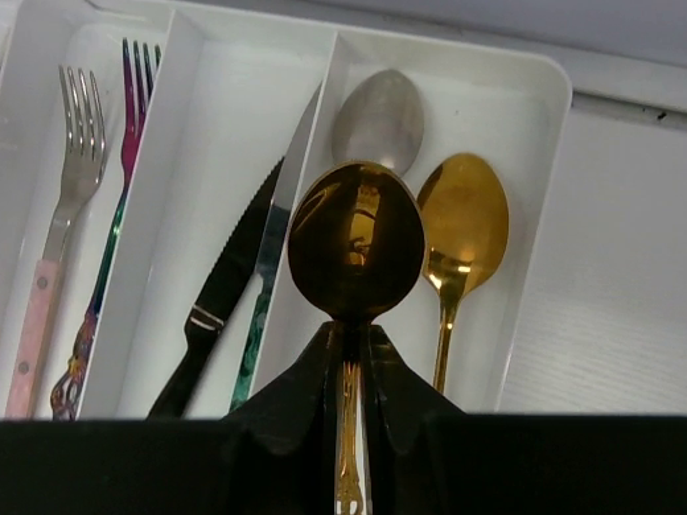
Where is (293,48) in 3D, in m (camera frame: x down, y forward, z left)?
(-0.099, 0.247, 0.023)

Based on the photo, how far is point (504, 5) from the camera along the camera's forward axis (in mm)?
215

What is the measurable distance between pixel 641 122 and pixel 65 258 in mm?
296

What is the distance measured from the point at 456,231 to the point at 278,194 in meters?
0.088

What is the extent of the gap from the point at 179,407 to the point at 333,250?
171 mm

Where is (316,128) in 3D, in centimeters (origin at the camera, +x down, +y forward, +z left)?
(-5.8, 23.5, 1.2)

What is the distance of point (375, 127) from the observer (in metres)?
0.241

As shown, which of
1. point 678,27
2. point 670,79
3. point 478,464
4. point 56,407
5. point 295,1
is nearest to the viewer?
point 478,464

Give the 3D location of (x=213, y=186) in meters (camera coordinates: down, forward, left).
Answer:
(-0.036, 0.266, 0.066)

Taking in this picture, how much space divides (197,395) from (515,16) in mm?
230

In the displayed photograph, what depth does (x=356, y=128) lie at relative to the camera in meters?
0.243

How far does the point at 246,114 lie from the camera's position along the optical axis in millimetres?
263

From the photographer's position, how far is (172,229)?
270 mm

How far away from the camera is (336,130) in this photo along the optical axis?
9.69 inches

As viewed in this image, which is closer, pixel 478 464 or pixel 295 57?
pixel 478 464

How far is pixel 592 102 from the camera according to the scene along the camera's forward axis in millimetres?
240

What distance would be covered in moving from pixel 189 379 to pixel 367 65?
175 mm

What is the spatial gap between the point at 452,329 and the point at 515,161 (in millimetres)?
80

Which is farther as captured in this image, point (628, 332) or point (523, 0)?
point (628, 332)

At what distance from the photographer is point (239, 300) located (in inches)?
10.27

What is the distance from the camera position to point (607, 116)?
0.238 m

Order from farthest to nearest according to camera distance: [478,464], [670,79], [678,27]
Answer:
1. [670,79]
2. [678,27]
3. [478,464]
